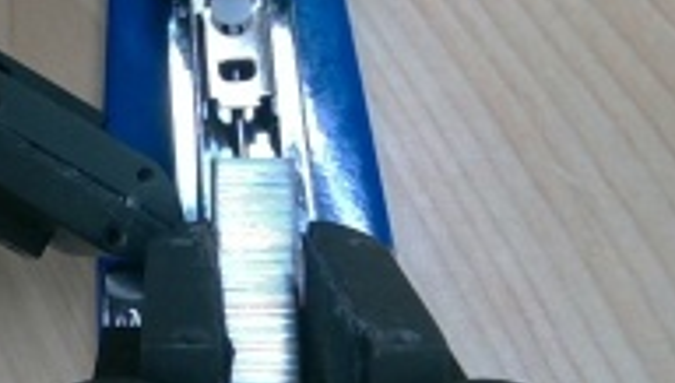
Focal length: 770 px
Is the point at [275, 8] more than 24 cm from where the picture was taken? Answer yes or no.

No.

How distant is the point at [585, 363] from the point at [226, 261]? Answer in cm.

8.8

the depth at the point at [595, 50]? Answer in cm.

18.2

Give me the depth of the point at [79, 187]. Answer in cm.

11.4

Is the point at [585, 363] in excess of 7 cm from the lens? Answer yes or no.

Yes.

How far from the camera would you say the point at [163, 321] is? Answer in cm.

7.3

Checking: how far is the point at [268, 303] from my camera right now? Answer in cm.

9.7

